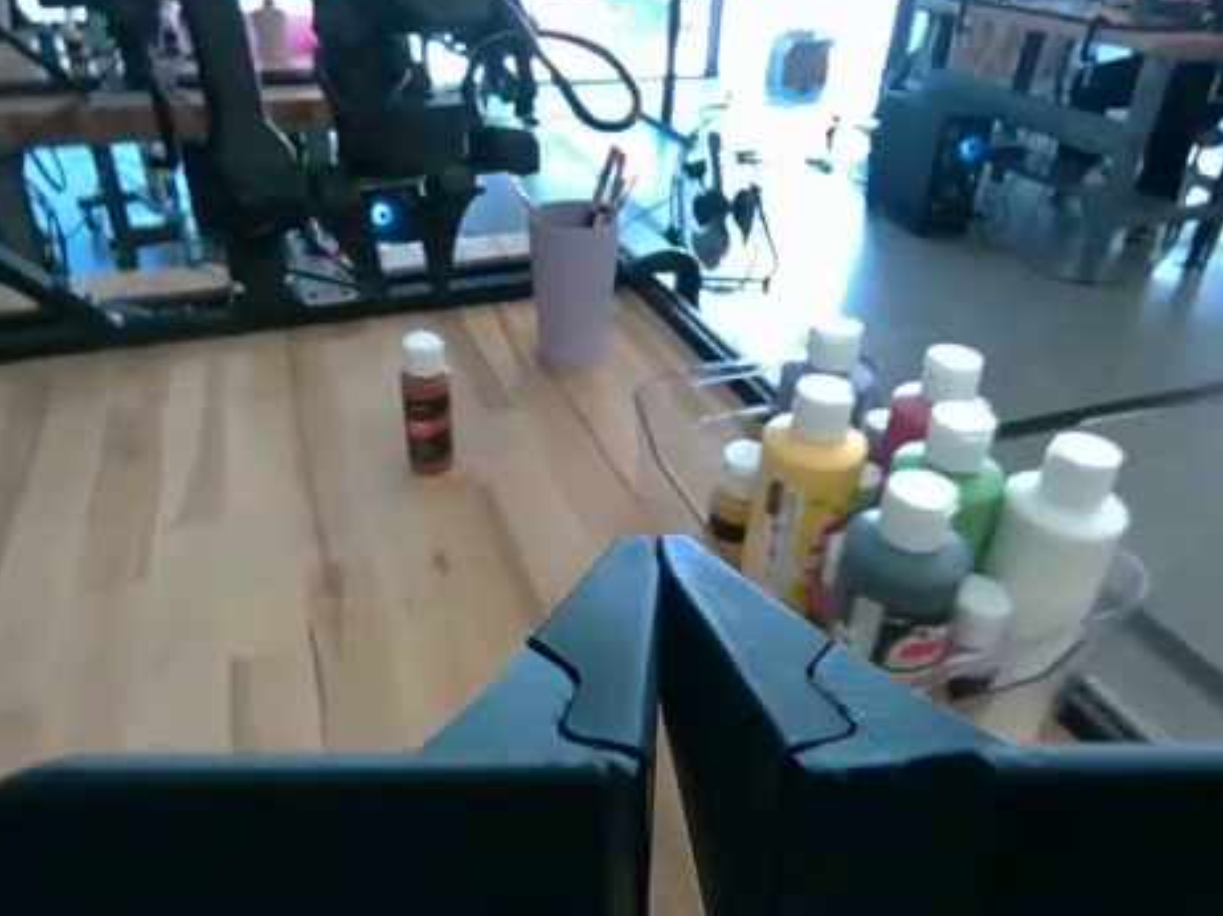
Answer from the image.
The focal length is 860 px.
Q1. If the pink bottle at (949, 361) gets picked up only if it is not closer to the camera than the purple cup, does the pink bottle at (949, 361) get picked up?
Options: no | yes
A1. no

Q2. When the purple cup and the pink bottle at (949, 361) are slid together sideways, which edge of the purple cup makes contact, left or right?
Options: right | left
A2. right

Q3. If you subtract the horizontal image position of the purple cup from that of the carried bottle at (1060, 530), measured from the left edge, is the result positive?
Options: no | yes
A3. yes

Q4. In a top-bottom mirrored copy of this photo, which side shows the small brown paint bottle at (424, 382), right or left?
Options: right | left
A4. left

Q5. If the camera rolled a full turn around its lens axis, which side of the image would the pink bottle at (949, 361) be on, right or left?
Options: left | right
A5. right

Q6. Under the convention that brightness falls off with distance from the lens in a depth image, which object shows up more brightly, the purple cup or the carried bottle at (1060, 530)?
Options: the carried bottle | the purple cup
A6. the carried bottle

